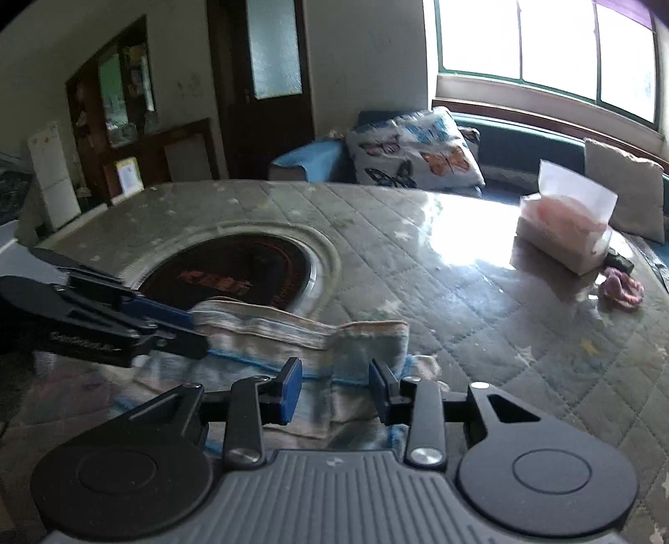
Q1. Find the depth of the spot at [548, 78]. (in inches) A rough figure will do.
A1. 62

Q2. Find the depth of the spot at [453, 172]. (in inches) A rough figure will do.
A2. 52

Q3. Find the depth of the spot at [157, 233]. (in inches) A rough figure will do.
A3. 19

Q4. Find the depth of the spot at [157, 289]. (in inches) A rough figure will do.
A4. 14

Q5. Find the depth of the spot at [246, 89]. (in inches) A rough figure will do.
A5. 85

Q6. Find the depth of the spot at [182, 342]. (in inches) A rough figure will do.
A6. 7

